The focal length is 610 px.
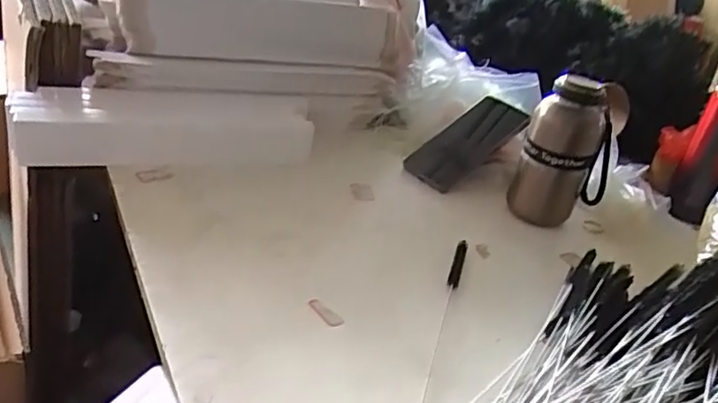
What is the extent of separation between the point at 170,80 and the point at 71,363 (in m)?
0.561

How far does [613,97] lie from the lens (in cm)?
78.7

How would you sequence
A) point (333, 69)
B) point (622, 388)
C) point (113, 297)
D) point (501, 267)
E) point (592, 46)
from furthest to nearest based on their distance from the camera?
point (113, 297) → point (592, 46) → point (333, 69) → point (501, 267) → point (622, 388)

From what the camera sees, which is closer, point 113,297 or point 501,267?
point 501,267

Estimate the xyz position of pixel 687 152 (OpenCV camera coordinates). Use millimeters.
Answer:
(395, -59, 737)

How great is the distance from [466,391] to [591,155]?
310mm

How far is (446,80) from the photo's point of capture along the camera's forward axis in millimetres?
829

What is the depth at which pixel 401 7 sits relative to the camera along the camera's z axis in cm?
86.0

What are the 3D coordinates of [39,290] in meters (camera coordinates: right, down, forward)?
(-0.496, 0.138, 0.948)

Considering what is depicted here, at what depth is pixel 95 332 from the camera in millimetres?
999

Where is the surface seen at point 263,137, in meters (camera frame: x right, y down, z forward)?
(-0.108, -0.072, 0.688)

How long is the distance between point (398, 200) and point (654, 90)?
0.433 meters

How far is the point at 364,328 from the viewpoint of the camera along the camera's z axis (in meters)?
0.499

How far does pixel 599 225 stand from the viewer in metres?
0.689

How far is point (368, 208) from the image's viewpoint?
0.662m

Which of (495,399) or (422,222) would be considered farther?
(422,222)

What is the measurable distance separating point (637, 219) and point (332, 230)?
351 mm

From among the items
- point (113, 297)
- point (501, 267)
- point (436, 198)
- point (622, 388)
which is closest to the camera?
point (622, 388)

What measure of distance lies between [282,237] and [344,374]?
0.177 m

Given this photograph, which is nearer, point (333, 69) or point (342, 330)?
point (342, 330)

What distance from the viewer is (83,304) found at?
3.270 ft

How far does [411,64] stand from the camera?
0.864m

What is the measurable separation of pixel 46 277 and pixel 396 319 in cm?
66.7
